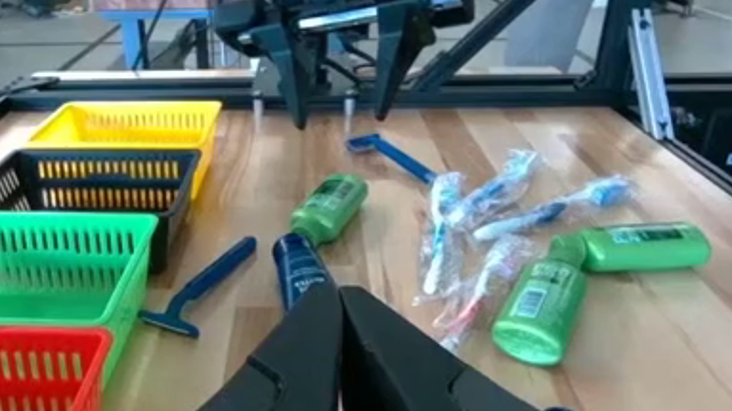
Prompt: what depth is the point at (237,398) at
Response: In this image, the depth of the point at (237,398) is roughly 0.065 m.

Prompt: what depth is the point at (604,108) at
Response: In this image, the depth of the point at (604,108) is roughly 0.774 m.

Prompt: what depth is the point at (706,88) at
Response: In this image, the depth of the point at (706,88) is roughly 0.776 m.

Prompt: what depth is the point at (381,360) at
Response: In this image, the depth of the point at (381,360) is roughly 0.077 m.

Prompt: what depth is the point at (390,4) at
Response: In this image, the depth of the point at (390,4) is roughly 0.429 m.

